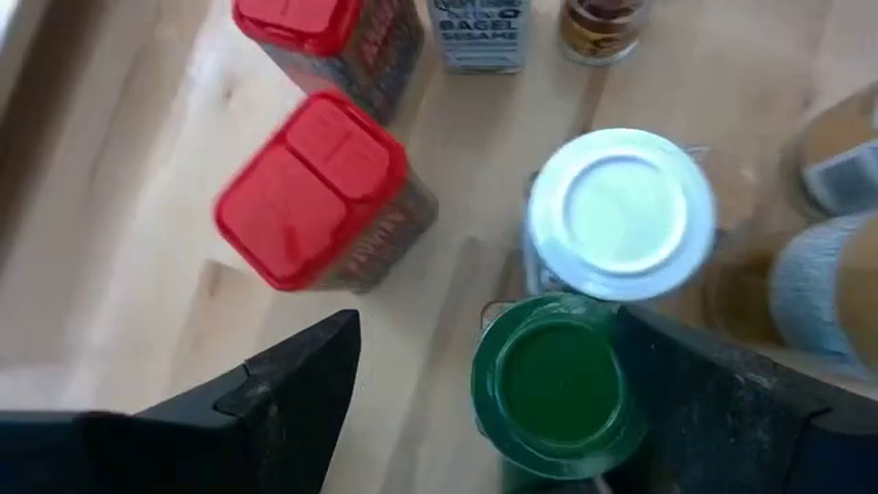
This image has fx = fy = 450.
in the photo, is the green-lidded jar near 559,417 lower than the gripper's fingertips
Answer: Yes.
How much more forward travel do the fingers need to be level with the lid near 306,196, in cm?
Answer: 4 centimeters.
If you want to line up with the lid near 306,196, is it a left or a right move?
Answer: Left.
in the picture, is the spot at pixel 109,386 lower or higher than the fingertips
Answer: Lower.
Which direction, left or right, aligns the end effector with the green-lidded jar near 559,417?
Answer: Right.
